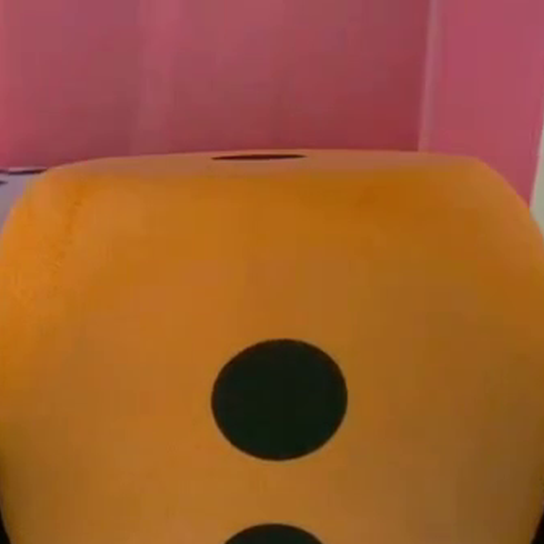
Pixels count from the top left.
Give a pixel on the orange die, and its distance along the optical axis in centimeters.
(273, 325), 6.3 cm

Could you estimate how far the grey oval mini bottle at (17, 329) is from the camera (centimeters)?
I don't see a grey oval mini bottle.

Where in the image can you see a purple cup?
This image doesn't seem to have a purple cup in it.

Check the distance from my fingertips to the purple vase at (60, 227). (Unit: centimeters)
I don't see the purple vase anywhere in the frame.

